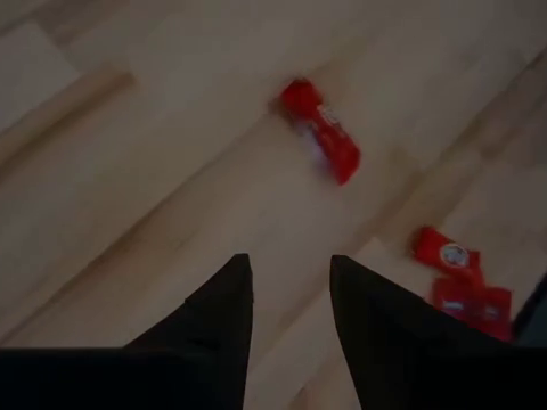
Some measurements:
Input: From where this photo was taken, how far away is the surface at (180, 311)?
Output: 2.7 inches
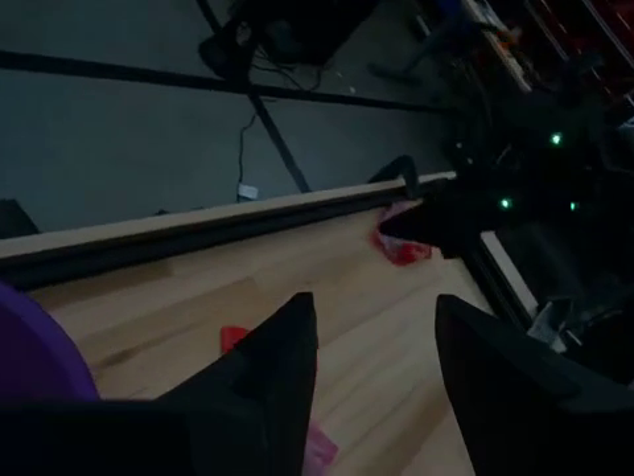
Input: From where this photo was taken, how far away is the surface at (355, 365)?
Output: 17.6 inches
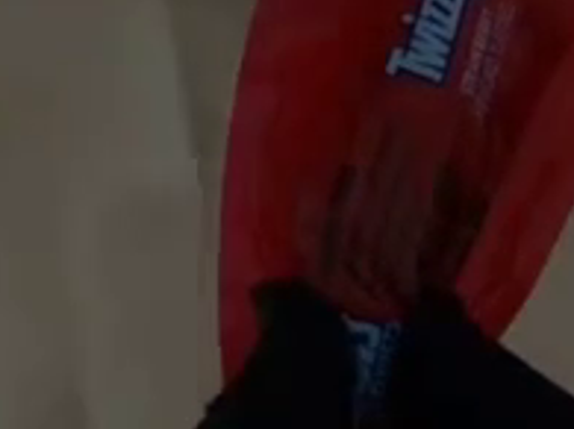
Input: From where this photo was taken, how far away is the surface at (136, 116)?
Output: 13.9 inches
